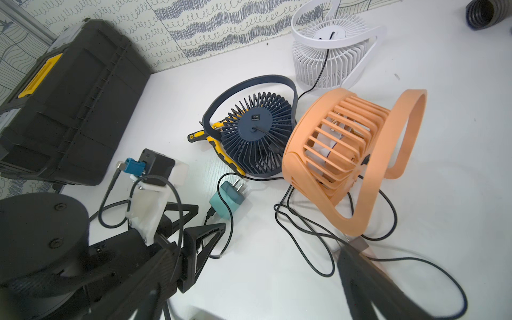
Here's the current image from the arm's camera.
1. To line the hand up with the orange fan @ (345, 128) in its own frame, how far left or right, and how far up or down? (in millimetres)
Right 91 mm; up 31 mm
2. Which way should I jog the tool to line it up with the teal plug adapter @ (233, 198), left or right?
Left
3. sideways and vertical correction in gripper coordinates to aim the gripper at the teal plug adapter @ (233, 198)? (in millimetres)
Left 35 mm; down 102 mm
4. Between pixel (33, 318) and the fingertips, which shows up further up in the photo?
The fingertips
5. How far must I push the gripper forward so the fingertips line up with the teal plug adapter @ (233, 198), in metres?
Approx. 0.174 m
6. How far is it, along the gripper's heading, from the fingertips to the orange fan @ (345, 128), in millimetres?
Approx. 112 mm
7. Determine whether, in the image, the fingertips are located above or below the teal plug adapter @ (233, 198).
Below
